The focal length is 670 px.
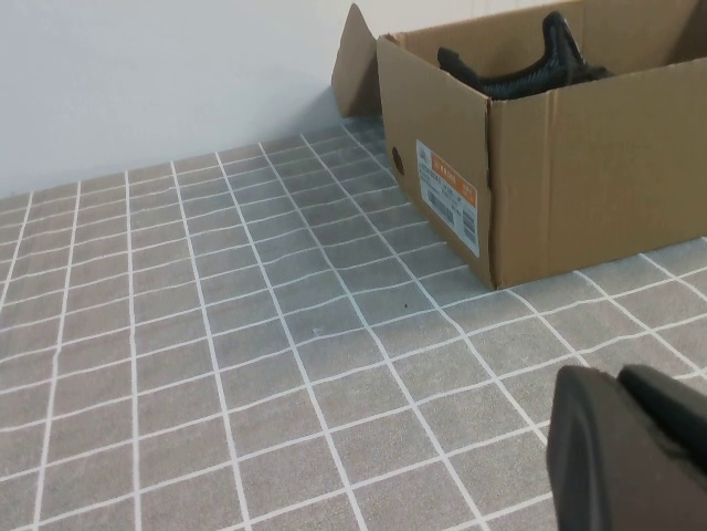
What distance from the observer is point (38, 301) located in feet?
1.654

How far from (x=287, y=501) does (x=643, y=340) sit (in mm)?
216

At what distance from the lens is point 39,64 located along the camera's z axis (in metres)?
0.650

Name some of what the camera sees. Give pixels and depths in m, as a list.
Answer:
- shoe box (595, 166): 0.404 m

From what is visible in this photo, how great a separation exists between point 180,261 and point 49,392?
15.4cm

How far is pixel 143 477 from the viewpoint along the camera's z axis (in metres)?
0.338

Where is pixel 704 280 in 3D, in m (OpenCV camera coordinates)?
(0.221, 0.000, 0.421)

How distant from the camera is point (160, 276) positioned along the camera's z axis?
513mm

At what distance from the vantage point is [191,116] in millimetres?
719

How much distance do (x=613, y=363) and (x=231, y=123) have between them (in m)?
0.508

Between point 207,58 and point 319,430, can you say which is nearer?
point 319,430

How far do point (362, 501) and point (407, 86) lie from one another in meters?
0.319

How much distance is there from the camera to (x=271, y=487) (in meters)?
0.321

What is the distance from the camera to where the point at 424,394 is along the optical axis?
36.1cm

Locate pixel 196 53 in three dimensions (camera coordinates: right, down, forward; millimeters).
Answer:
(-156, -231, 688)

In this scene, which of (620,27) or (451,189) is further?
(620,27)

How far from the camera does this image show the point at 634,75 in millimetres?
380

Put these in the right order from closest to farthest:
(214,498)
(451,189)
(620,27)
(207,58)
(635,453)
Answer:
(635,453) → (214,498) → (451,189) → (620,27) → (207,58)
